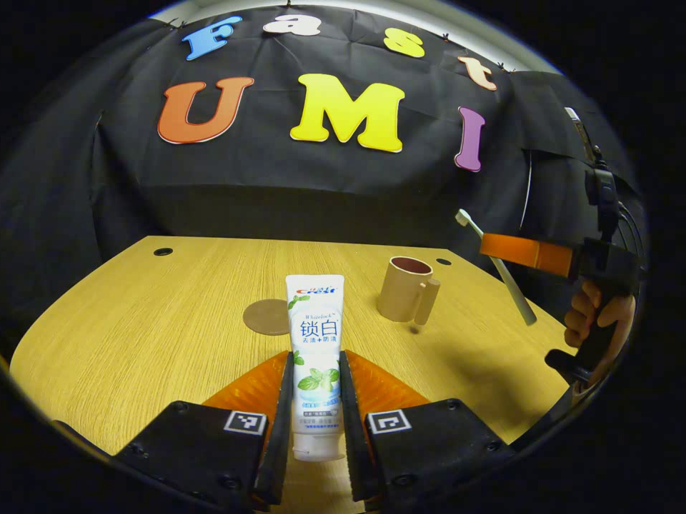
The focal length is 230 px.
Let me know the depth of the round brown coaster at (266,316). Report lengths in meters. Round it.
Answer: About 0.31 meters.
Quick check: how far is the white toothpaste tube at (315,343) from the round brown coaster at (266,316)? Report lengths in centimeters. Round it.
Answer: Around 21 centimeters, point to point.
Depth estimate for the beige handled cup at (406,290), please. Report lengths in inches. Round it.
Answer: It's 13 inches away.
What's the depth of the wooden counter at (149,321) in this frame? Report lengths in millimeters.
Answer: It's roughly 224 millimeters from the lens.
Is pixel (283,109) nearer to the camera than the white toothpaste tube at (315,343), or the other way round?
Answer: The white toothpaste tube at (315,343) sits closer.
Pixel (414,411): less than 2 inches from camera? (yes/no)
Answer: no
